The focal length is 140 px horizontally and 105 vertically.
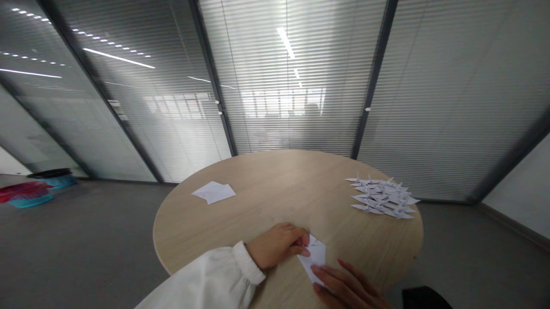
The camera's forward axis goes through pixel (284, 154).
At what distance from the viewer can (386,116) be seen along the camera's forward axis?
979 mm

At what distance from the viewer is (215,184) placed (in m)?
0.531

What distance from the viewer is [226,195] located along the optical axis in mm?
466

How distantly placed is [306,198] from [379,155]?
37.56 inches

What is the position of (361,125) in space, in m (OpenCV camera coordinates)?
(0.571, -0.292, 1.024)

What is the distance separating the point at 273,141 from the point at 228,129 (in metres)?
1.044

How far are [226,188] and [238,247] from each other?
12.32 inches

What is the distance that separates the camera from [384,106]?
0.951 metres

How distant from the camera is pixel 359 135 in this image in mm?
1075

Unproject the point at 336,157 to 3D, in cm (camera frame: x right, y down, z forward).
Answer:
(29.4, 2.0, 78.8)

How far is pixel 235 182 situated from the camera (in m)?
0.543

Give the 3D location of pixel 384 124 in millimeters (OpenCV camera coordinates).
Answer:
(731, -296, 1005)

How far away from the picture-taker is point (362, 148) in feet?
3.659

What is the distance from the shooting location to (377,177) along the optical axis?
0.541m

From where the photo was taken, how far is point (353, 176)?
1.869 feet

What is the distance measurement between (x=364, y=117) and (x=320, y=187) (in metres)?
0.846

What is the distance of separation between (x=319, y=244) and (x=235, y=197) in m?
0.300

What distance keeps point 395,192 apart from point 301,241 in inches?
14.78
